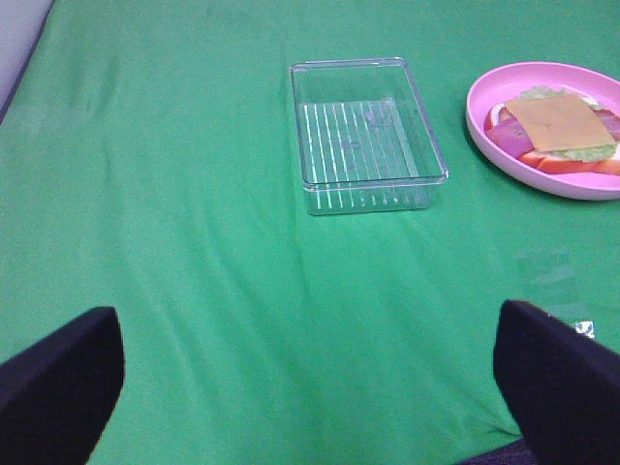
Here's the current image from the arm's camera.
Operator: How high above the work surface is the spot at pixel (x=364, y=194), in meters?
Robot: 0.026
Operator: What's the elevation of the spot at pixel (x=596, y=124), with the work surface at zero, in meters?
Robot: 0.031
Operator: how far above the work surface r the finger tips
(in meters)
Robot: 0.248
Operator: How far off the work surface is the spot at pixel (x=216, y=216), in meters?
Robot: 0.000
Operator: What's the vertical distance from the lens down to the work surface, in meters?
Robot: 0.362
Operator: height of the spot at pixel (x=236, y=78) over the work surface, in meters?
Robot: 0.000
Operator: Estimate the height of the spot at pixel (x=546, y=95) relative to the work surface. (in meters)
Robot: 0.025
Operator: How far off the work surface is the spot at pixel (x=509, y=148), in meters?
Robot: 0.024
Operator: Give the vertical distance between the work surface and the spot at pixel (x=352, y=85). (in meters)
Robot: 0.018
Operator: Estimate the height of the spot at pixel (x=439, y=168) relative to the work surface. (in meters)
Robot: 0.046
